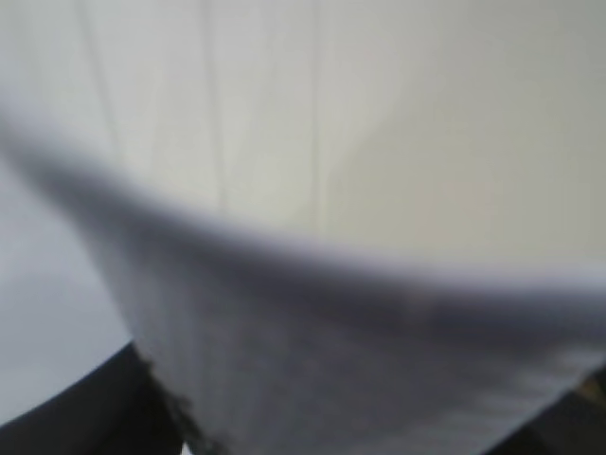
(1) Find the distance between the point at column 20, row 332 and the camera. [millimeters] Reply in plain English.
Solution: 322 mm from the camera.
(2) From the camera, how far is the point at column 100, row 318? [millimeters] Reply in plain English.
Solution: Somewhere near 344 mm.
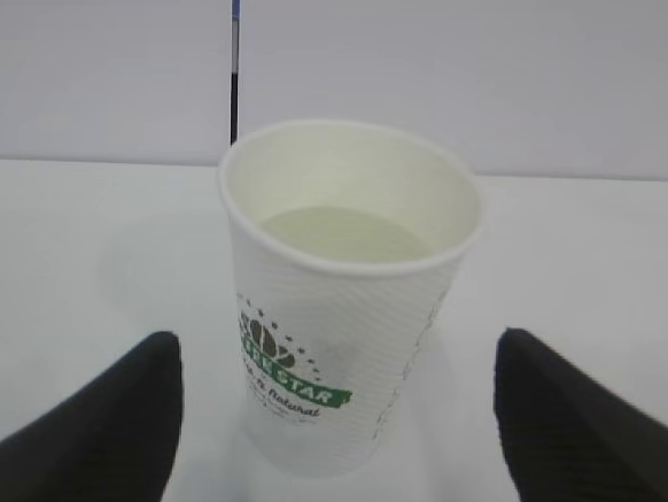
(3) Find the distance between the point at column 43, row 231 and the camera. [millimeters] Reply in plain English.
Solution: 354 mm from the camera.
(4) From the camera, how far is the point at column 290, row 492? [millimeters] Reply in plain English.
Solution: Somewhere near 251 mm.
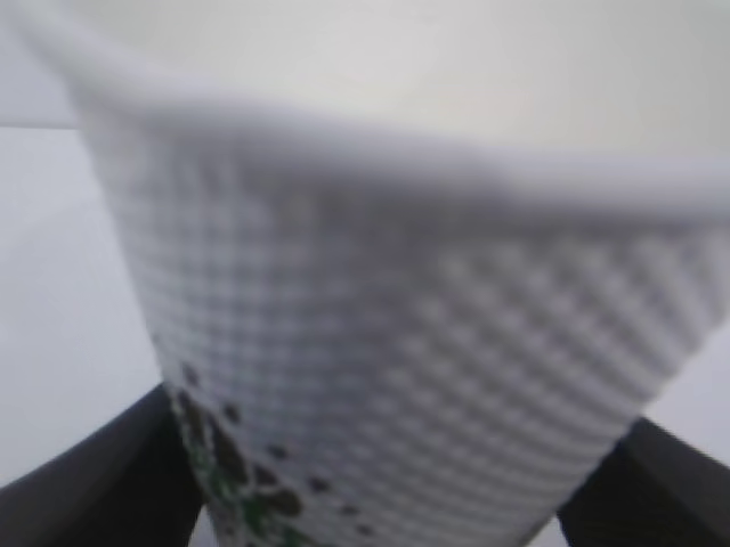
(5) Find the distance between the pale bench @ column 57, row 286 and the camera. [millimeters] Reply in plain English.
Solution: 210 mm from the camera.
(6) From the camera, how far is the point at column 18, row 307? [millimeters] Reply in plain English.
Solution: Somewhere near 198 mm.
